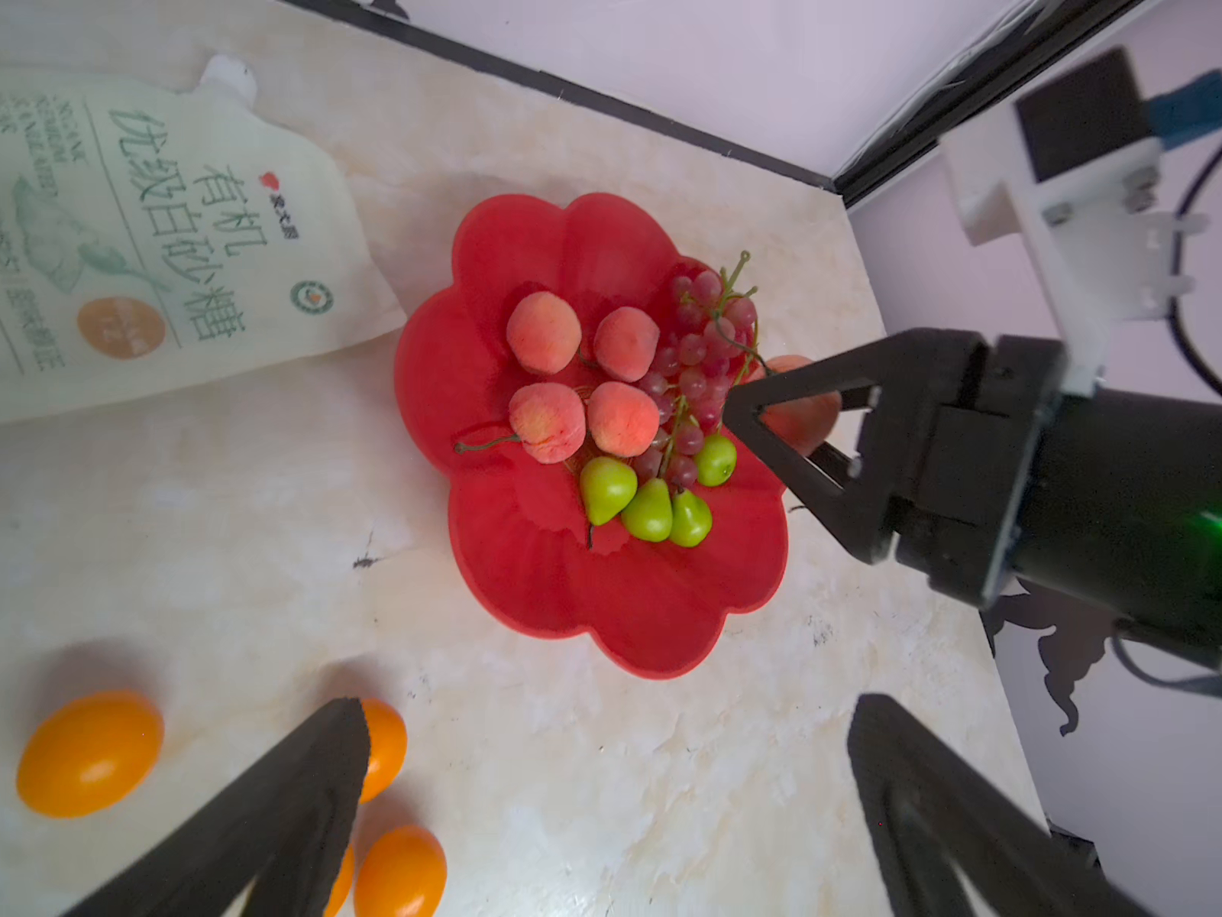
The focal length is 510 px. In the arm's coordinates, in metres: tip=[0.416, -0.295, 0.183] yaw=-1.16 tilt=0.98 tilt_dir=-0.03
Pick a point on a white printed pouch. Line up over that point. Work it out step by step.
White printed pouch: at (85, 238)
Spot straight below the gripper: (393, 689)
Error right in the image ≈ -0.142 m
Error up in the image ≈ 0.156 m
Image right, in the arm's axes = (cos(yaw), sin(yaw)) = (cos(-1.16), sin(-1.16)) = (0.399, -0.917)
Image up, in the arm's axes = (-sin(yaw), cos(yaw)) = (0.917, 0.399)
Move = error right · image right + error up · image up = -0.142 · (0.399, -0.917) + 0.156 · (0.917, 0.399) = (0.086, 0.192) m
Goal = tip + move = (0.416, -0.295) + (0.086, 0.192) = (0.502, -0.103) m
Length of the move = √(0.086² + 0.192²) = 0.210 m
Lined up before moving (within 0.02 m)? 0.210 ≥ 0.02, so no
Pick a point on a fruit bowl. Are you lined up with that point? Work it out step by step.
Fruit bowl: at (618, 604)
Spot straight below the gripper: (393, 689)
Error right in the image ≈ 0.099 m
Error up in the image ≈ 0.035 m
Image right, in the arm's axes = (cos(yaw), sin(yaw)) = (cos(-1.16), sin(-1.16)) = (0.399, -0.917)
Image up, in the arm's axes = (-sin(yaw), cos(yaw)) = (0.917, 0.399)
Move = error right · image right + error up · image up = 0.099 · (0.399, -0.917) + 0.035 · (0.917, 0.399) = (0.072, -0.077) m
Goal = tip + move = (0.416, -0.295) + (0.072, -0.077) = (0.488, -0.372) m
Length of the move = √(0.072² + (-0.077)²) = 0.105 m
Lined up (within 0.02 m)? 0.105 ≥ 0.02, so no
